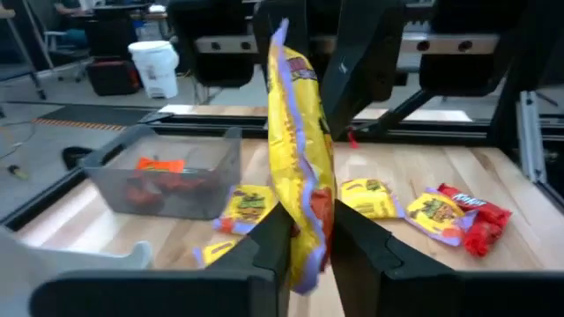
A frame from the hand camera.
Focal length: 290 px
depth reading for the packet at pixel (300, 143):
3 inches
